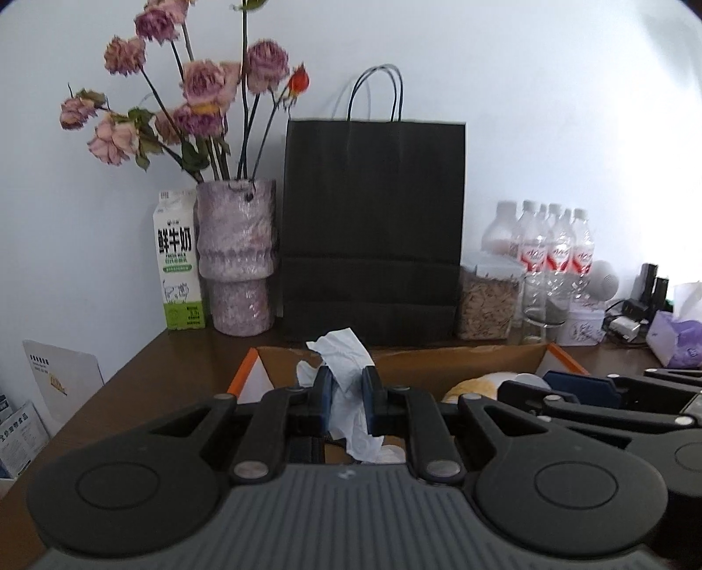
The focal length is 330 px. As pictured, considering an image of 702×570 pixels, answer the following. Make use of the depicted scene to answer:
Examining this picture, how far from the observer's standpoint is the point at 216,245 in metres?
0.445

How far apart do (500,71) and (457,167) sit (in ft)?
0.904

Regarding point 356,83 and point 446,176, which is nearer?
point 446,176

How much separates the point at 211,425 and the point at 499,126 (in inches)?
24.21

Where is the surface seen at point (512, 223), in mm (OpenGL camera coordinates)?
(299, 128, -534)

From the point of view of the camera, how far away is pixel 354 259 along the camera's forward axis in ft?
1.521

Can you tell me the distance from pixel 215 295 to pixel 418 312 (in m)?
0.319

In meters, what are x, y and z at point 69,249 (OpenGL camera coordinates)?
(-0.690, 0.109, -0.589)

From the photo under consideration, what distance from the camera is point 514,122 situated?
0.483 meters

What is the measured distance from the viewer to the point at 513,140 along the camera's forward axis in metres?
0.495

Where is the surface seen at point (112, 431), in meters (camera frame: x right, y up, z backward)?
(-0.256, -0.149, -0.265)

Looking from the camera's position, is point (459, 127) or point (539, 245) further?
point (539, 245)

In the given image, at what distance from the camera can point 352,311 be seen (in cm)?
48.1

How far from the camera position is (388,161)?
0.426 meters

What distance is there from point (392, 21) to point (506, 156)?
324 mm

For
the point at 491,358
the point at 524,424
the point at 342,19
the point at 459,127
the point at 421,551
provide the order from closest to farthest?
1. the point at 421,551
2. the point at 524,424
3. the point at 491,358
4. the point at 459,127
5. the point at 342,19

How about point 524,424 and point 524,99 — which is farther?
point 524,99

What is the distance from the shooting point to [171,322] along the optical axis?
511 millimetres

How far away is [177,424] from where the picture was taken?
0.075 metres

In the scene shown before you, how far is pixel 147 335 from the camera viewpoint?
643mm

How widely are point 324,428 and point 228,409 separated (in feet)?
0.096

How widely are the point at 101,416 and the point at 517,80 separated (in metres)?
0.829

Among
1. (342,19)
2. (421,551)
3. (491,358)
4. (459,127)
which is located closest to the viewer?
(421,551)
